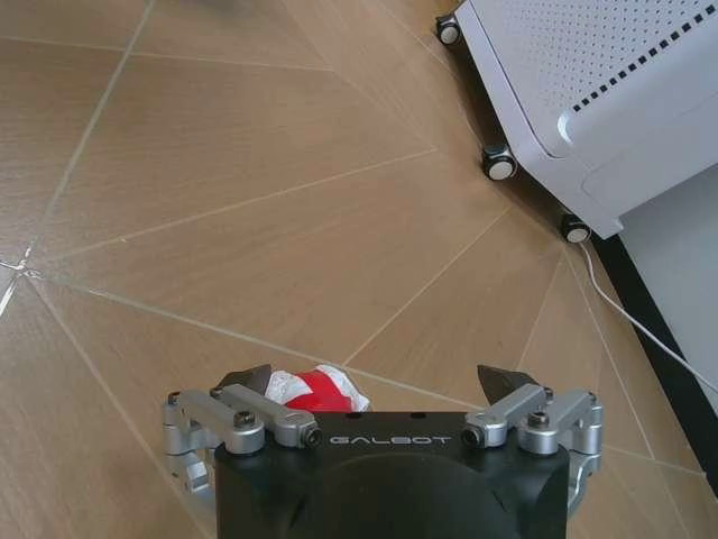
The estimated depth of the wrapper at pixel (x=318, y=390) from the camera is 0.243m.
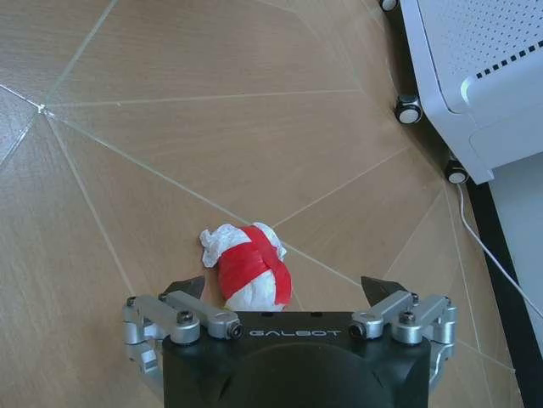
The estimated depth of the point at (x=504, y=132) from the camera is 0.712m.
